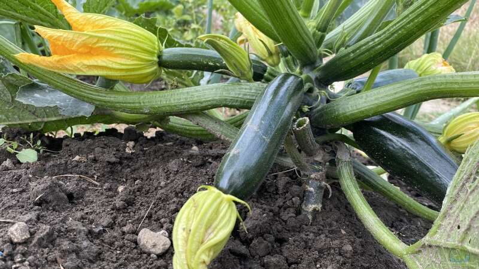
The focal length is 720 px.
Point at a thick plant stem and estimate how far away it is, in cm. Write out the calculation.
Pixel: (363, 205)
Edge pixels: (336, 144), (399, 257)
Apparent size = √((399 − 336)² + (257 − 144)²) = 129 px
Real size ≈ 14.8 cm
Depth = focal length × real size / apparent size = 720 × 14.8 / 129 = 82.6 cm
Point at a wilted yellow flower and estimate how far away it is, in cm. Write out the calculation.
Pixel: (257, 41)
Edge pixels: (235, 19), (279, 63)
Apparent size = √((279 − 235)² + (63 − 19)²) = 62 px
Real size ≈ 8.8 cm
Depth = focal length × real size / apparent size = 720 × 8.8 / 62 = 102.2 cm
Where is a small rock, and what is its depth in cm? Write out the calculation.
Pixel: (152, 242)
Edge pixels: (138, 236), (168, 248)
Apparent size = √((168 − 138)² + (248 − 236)²) = 32 px
Real size ≈ 3.6 cm
Depth = focal length × real size / apparent size = 720 × 3.6 / 32 = 81.0 cm
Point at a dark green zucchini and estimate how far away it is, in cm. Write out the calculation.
Pixel: (260, 138)
Edge pixels: (229, 193), (294, 76)
Apparent size = √((294 − 229)² + (193 − 76)²) = 134 px
Real size ≈ 14.5 cm
Depth = focal length × real size / apparent size = 720 × 14.5 / 134 = 77.9 cm
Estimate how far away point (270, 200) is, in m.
0.92
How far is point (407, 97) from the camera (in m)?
0.82
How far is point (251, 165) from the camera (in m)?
0.76
